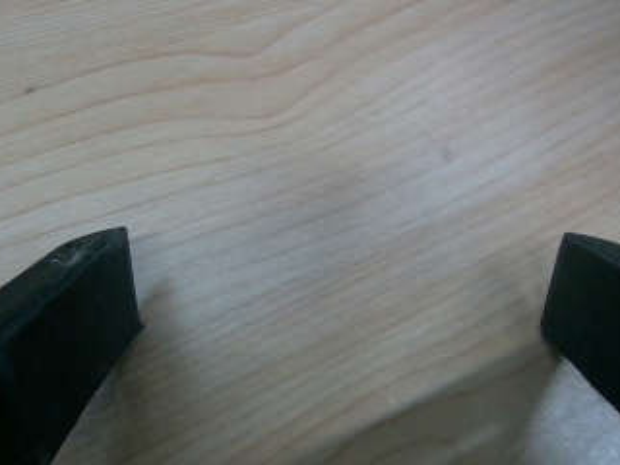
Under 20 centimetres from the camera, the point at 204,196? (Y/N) Y.
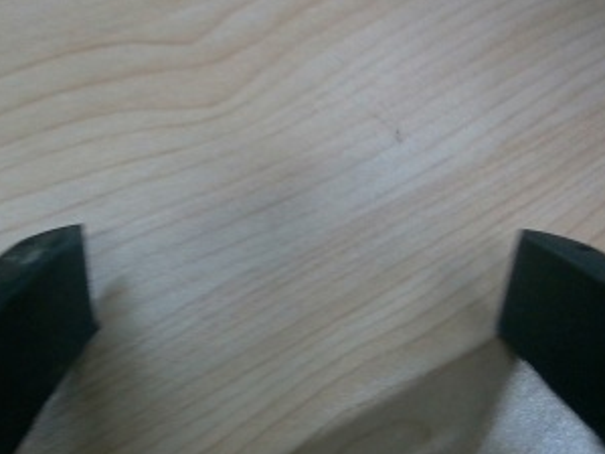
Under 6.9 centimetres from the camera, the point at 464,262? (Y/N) N.
